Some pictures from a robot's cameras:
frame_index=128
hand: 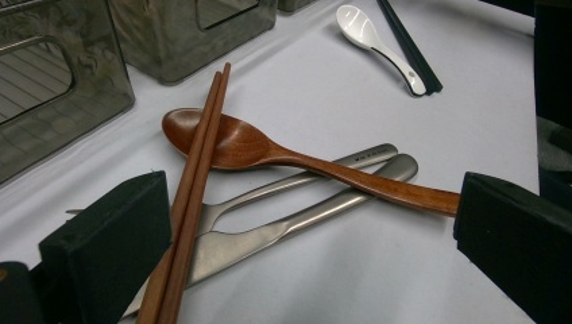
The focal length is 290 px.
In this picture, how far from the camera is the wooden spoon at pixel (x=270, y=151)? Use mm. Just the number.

173

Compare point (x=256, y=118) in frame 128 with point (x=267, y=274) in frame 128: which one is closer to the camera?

point (x=267, y=274) in frame 128

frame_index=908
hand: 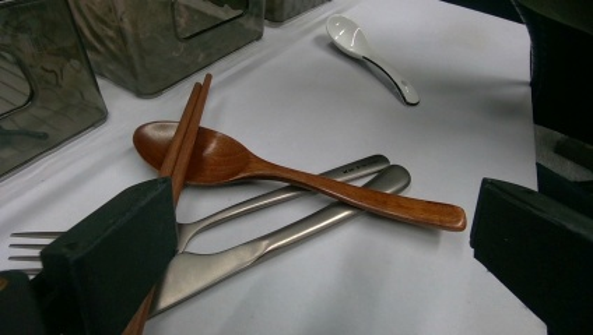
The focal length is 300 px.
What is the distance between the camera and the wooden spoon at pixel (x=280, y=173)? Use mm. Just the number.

165

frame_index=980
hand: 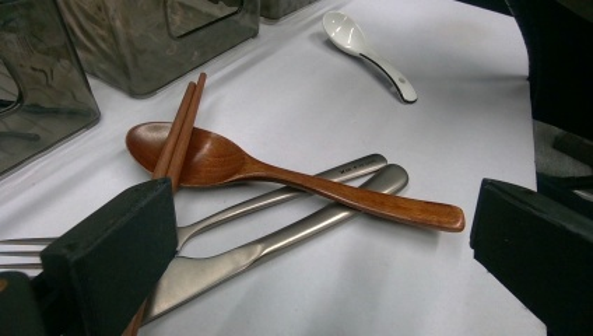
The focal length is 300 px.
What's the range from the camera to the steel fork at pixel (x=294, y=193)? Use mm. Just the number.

167

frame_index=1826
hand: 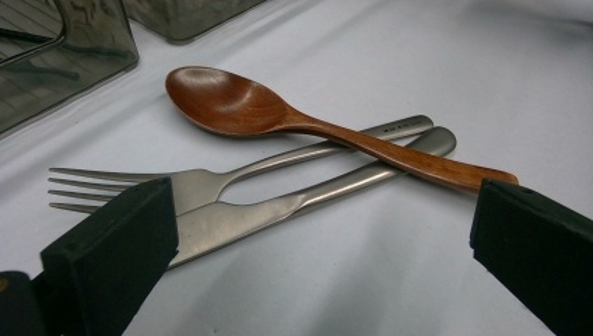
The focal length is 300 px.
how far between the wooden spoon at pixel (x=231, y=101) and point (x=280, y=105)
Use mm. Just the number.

26

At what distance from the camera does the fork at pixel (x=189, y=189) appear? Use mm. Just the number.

138

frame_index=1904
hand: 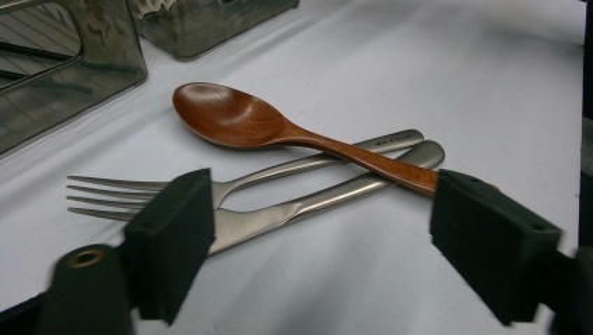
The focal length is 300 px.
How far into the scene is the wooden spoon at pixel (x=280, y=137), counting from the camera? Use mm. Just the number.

167

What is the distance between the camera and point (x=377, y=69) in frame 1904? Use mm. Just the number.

247

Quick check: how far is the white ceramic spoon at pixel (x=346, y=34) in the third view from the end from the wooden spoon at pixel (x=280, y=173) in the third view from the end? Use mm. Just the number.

202

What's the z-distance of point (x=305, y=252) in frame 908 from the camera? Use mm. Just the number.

151

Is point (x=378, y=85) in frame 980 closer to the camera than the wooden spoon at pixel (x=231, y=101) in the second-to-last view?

nope

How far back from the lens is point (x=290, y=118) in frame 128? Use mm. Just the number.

216

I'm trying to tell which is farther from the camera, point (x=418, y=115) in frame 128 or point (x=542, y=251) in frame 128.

point (x=418, y=115) in frame 128

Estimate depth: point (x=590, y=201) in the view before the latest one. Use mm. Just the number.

169

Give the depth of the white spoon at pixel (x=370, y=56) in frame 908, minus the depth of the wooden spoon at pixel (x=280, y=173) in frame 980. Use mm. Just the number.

122

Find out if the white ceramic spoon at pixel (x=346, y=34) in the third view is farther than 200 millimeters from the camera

yep

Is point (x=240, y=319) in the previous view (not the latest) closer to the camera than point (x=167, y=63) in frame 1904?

yep

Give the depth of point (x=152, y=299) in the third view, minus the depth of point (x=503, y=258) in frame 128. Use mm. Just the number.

51

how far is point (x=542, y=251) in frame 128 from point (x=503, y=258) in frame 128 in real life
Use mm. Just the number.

10

